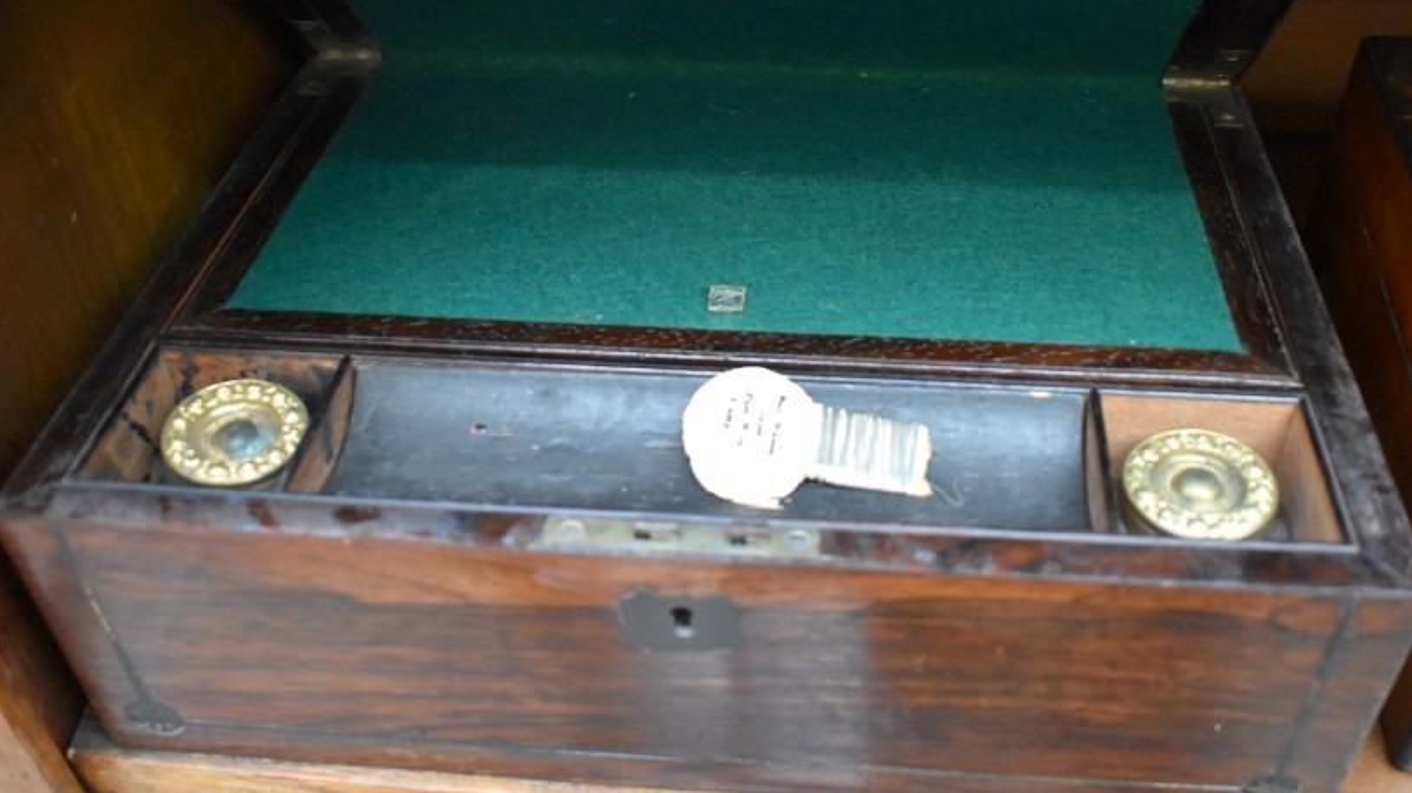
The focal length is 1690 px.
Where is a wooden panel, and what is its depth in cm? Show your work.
Position in the image: (712, 712)
Edge pixels: (61, 622), (1371, 712)
Size in pixels = √((1371 - 61)² + (712 - 622)²) = 1313 px
Real size ≈ 32.7 cm
Depth = focal length · real size / size in pixels = 1690 · 32.7 / 1313 = 42.1 cm
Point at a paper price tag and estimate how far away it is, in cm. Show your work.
Position in the image: (793, 443)
Edge pixels: (680, 424), (928, 462)
Size in pixels = √((928 - 680)² + (462 - 424)²) = 251 px
Real size ≈ 6.5 cm
Depth = focal length · real size / size in pixels = 1690 · 6.5 / 251 = 43.8 cm
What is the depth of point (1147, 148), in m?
0.532
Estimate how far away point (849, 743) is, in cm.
43.8
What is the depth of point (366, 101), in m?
0.566
